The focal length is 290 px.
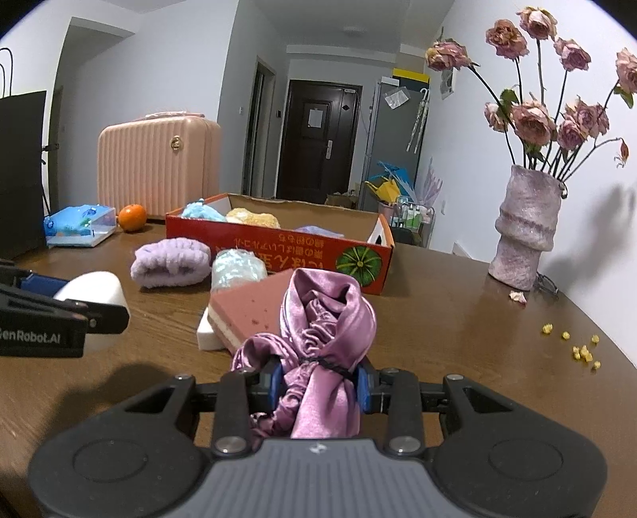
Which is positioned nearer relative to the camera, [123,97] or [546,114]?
[546,114]

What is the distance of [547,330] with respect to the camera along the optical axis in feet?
1.14

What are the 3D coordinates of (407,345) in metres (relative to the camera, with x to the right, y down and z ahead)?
(0.093, 0.060, 0.300)

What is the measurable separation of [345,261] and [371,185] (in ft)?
8.35

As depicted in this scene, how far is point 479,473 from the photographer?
0.04 meters

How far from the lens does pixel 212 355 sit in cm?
24.7

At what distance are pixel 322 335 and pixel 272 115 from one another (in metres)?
4.55

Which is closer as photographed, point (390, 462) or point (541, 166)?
point (390, 462)

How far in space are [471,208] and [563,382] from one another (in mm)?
1269

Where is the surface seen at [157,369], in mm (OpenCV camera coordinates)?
(-136, 69, 216)

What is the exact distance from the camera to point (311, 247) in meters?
0.38

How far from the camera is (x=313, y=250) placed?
378 mm

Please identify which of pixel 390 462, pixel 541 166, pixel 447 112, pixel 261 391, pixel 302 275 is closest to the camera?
pixel 390 462

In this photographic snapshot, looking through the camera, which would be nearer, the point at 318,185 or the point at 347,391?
the point at 347,391

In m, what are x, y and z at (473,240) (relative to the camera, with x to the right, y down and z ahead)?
(0.727, -0.222, 1.258)

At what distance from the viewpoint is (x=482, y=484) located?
39 millimetres

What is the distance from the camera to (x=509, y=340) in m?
0.33

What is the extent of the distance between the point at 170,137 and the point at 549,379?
0.74 meters

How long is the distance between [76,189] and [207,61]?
2.44 m

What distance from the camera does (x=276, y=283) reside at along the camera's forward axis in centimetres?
27.5

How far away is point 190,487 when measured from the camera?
0.132 ft

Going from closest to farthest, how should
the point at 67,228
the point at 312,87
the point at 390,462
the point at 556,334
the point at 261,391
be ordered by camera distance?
1. the point at 390,462
2. the point at 261,391
3. the point at 556,334
4. the point at 67,228
5. the point at 312,87

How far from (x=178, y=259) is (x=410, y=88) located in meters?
3.14
